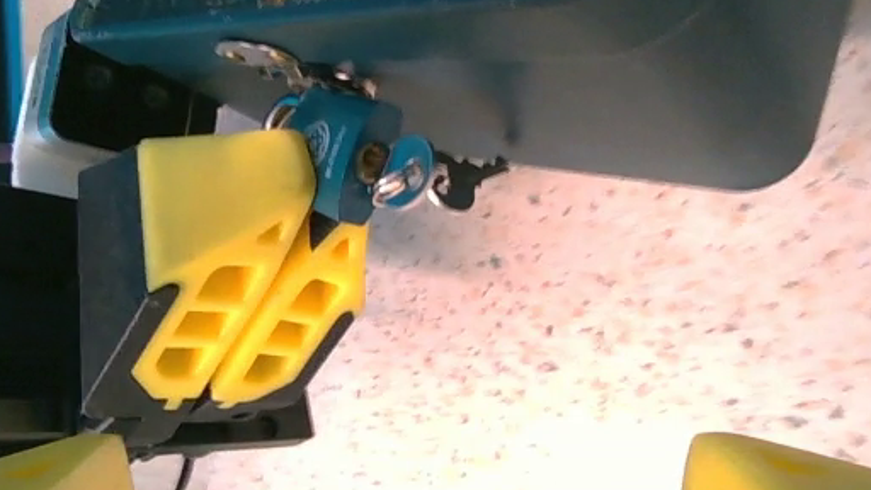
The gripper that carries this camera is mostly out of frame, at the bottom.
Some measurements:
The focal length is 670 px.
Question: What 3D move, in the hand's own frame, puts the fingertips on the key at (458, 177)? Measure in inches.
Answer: 0 in to the right, 1 in up and 2 in forward.

